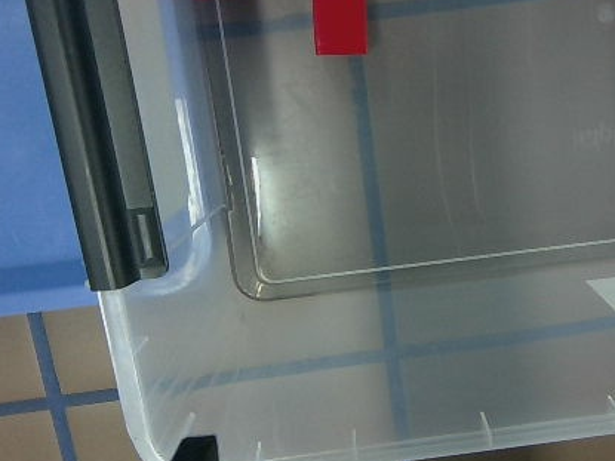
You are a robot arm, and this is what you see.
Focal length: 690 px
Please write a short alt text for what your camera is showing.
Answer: Close-up view into a clear plastic bin with a red object near the top of the frame.
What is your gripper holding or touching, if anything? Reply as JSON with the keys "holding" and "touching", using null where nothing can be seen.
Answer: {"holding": null, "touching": null}
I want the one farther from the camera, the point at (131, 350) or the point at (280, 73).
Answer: The point at (280, 73) is further.
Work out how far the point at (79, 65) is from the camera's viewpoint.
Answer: Its depth is about 10.8 in.
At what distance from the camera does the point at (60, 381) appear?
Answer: The camera is 19.6 in from the point at (60, 381).
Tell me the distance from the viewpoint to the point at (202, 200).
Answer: The camera is 16.7 in from the point at (202, 200).
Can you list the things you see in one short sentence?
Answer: I see a clear plastic bin with a dark handle or latch, a red object, a blue surface, and a tan surface with blue lines.
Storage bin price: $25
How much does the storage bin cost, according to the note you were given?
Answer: $25
